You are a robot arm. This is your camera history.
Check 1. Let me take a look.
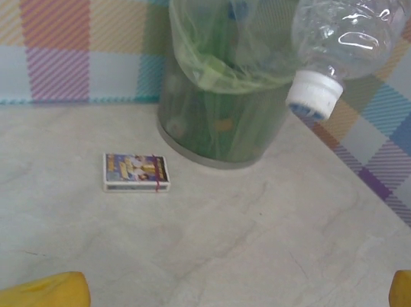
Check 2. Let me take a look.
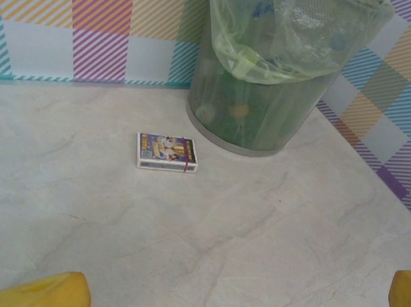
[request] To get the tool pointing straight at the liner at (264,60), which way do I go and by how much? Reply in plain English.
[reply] Approximately 3.6 centimeters right and 3.6 centimeters up.
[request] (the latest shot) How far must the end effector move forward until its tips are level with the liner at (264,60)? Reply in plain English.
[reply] 35.1 centimeters along the approach axis.
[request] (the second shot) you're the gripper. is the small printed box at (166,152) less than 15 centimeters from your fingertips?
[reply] No
